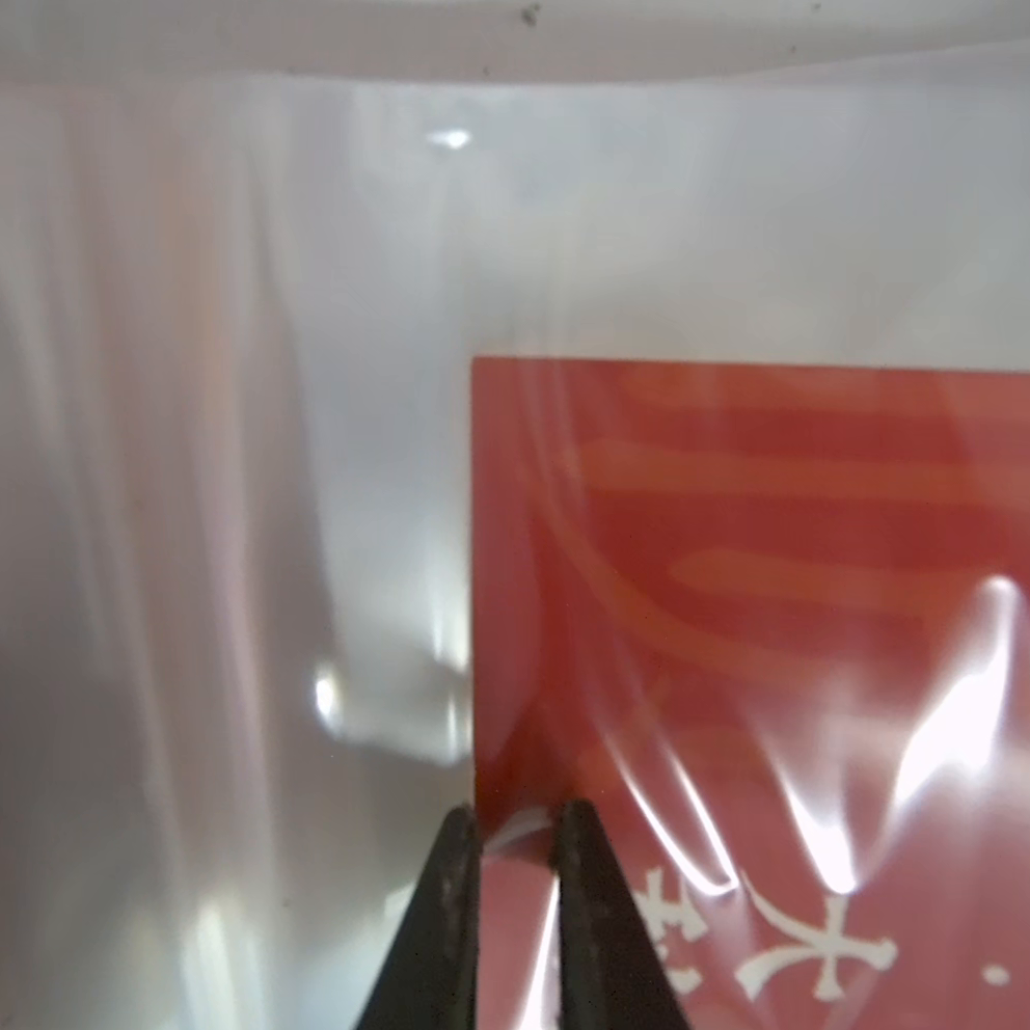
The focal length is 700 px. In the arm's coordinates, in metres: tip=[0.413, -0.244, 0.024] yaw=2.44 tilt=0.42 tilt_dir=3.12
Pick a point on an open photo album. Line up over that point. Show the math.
Open photo album: at (153, 411)
Where the gripper would land: (518, 831)
Error right in the picture ~ -0.041 m
Error up in the picture ~ 0.057 m
Picture right, in the arm's axes = (cos(yaw), sin(yaw)) = (cos(2.44), sin(2.44)) = (-0.764, 0.645)
Picture up, in the arm's axes = (-sin(yaw), cos(yaw)) = (-0.645, -0.764)
Move = error right * picture right + error up * picture up = -0.041 * (-0.764, 0.645) + 0.057 * (-0.645, -0.764) = (-0.005, -0.070) m
New position = tip + move = (0.413, -0.244) + (-0.005, -0.070) = (0.408, -0.314) m
Distance to move = sqrt((-0.005)**2 + (-0.070)**2) = 0.070 m
Lined up already (within 0.02 m)? 0.070 >= 0.02, so no
